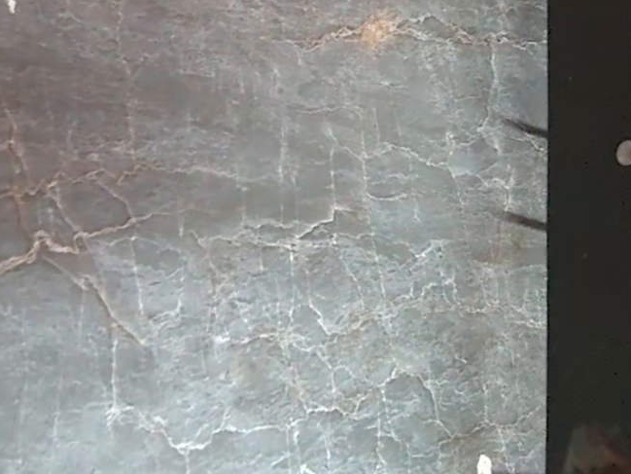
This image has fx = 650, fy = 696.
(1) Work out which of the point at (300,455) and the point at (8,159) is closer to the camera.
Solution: the point at (8,159)
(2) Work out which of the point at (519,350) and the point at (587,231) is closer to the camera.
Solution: the point at (587,231)
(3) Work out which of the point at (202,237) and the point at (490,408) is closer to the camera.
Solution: the point at (202,237)
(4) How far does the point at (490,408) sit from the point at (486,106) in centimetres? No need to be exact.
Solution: 11 cm
